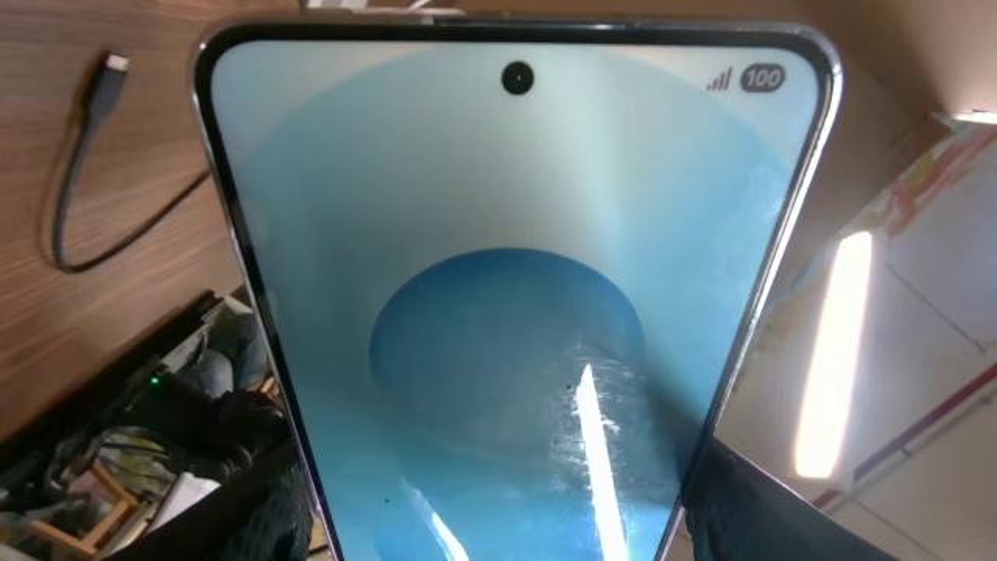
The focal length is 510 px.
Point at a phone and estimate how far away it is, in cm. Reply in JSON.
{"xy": [514, 187], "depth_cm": 5.9}
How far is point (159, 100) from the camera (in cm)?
27.8
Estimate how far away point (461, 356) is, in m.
0.071
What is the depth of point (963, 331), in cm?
233.3
